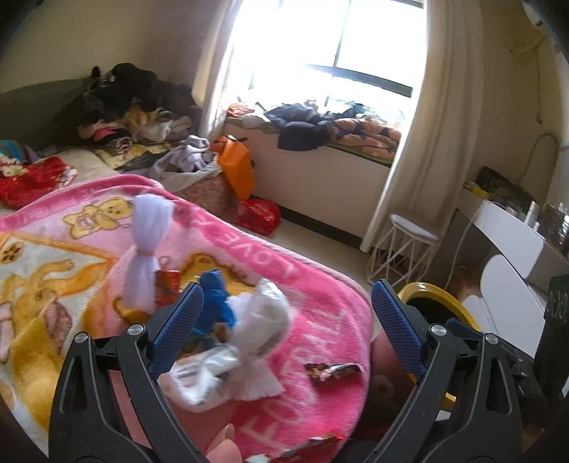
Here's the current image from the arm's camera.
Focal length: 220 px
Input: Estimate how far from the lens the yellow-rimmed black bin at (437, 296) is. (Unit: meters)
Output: ~0.345 meters
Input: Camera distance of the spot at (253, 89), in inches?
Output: ~78.1 inches
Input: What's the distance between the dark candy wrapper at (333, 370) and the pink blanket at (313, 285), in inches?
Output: ~6.5 inches
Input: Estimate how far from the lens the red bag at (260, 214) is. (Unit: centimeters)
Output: ~148.1 centimeters
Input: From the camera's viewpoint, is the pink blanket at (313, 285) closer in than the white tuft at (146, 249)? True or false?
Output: false
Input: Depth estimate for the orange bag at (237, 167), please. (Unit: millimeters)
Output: ~1416 millimeters
